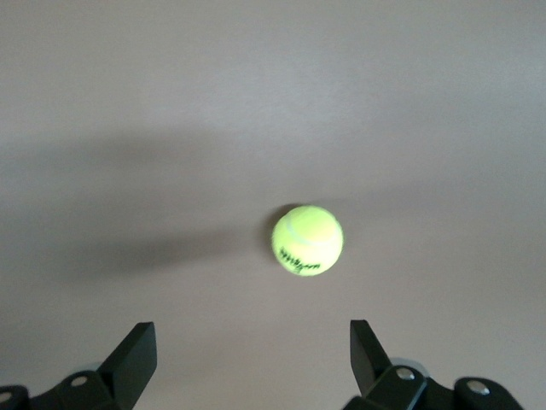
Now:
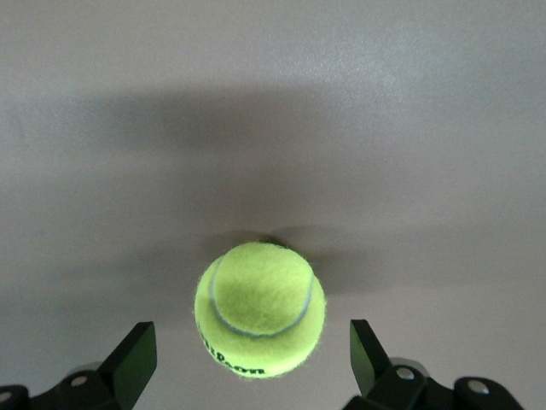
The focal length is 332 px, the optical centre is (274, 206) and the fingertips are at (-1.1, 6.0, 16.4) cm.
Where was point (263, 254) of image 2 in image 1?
[311, 210]
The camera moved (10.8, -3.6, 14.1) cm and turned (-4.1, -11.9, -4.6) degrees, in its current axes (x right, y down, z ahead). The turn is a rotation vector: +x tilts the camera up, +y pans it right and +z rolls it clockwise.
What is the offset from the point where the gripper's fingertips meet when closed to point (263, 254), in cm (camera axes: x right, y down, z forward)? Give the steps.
Match in image 1: (311, 210)
Lens distortion: small
Without the rotation = (311, 210) rotated by (4.1, 11.9, 4.6) degrees = (384, 192)
Disparity in x = 384 − 263 = 121 px
Pixels from centre = 384 − 274 = 110 px
Depth = (focal length × move right − pixels from centre × move ahead) ÷ disparity = (332 × 10.8 − 110 × 14.1) ÷ 121 = (3585.6 − 1551) ÷ 121 = 2034.6 ÷ 121 = 16.8 cm
Right of the camera = (x − centre x) × depth ÷ focal length = (263 − 274) × 16.8 ÷ 332 = -0.6 cm
Down from the camera = (y − centre y) × depth ÷ focal length = (254 − 206) × 16.8 ÷ 332 = 2.4 cm
From the fingertips = (right, down, depth) − fingertips = (-0.6, 2.4, 16.8) − (-1.1, 6.0, 16.4) = (0.5, -3.6, 0.4) cm
Between the fingers? no
